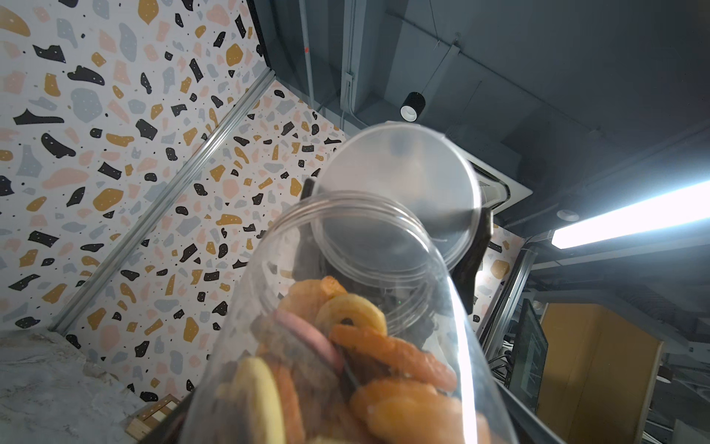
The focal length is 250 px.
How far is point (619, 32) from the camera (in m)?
1.477
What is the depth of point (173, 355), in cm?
67.5
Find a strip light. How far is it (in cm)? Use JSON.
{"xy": [630, 218], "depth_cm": 47.9}
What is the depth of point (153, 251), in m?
0.725
